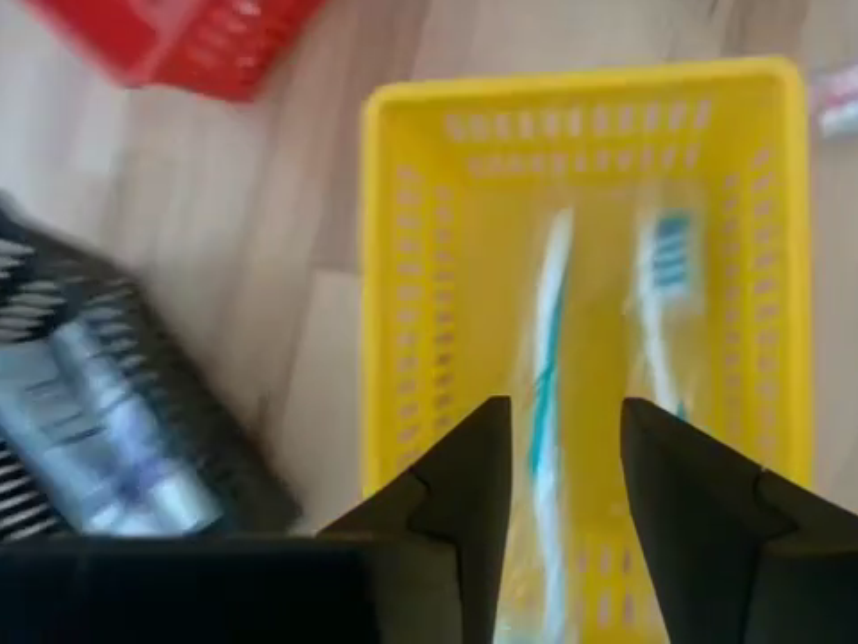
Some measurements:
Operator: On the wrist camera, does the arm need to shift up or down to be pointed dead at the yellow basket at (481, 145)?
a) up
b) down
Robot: a
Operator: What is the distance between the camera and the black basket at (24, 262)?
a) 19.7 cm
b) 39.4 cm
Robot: a
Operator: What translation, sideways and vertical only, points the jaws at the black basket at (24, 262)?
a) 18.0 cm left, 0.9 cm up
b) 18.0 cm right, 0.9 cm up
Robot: a
